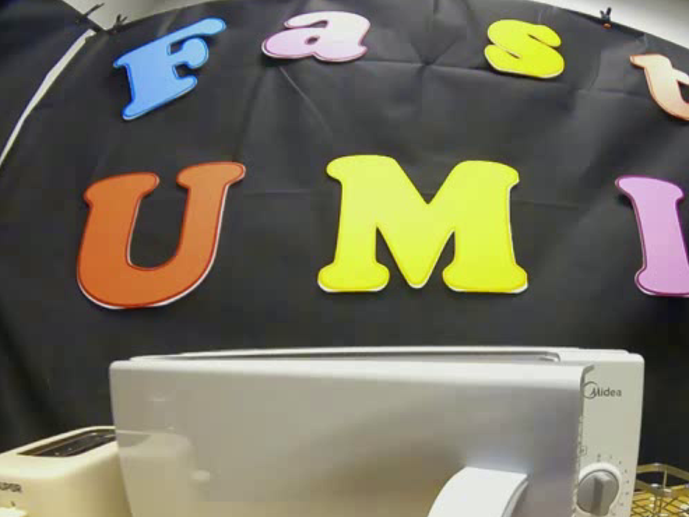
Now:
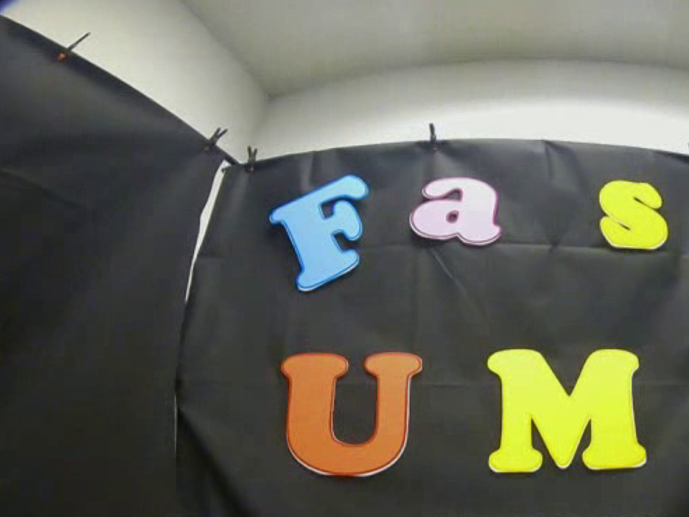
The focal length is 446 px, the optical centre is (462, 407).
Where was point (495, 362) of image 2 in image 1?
[336, 167]
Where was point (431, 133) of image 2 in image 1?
out of view
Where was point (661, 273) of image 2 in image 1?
[553, 102]
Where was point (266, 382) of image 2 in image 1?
[66, 214]
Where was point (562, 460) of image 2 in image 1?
[416, 278]
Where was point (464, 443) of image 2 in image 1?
[289, 258]
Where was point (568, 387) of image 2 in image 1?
[427, 195]
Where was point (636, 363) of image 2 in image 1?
[516, 178]
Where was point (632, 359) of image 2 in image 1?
[511, 173]
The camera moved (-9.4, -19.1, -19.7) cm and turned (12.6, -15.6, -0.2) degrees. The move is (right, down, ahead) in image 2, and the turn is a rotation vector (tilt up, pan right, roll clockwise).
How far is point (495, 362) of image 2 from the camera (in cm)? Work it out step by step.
Same point in image 1: (336, 167)
Lens distortion: too large to triangulate
Depth ~ 94.6 cm
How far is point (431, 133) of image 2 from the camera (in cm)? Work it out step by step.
Same point in image 1: out of view, so can't triangulate
Depth ~ 103.9 cm
